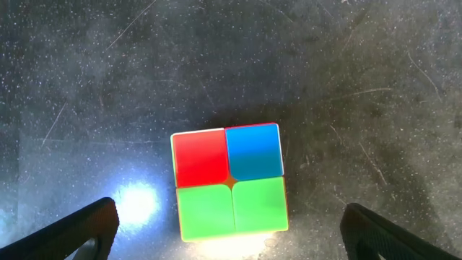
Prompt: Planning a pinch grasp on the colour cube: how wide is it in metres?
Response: 0.049

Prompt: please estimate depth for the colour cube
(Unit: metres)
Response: 0.109

